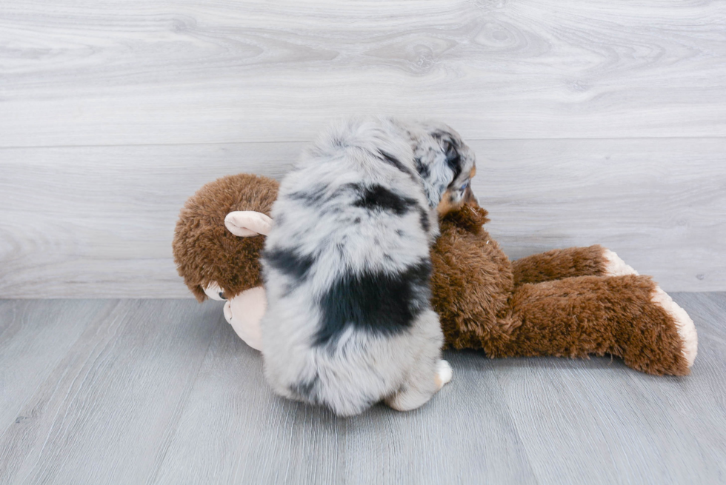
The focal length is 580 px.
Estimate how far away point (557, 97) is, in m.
0.600
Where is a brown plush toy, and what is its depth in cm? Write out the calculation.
Pixel: (458, 285)
Edges: (177, 233), (695, 333)
Size in pixels = sqrt((695 - 177)^2 + (333 - 233)^2) = 528 px
Physical size: about 50.0 cm
Distance = focal length * physical size / size in pixels = 580 * 50.0 / 528 = 54.9 cm
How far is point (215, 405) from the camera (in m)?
0.524
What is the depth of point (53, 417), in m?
0.519
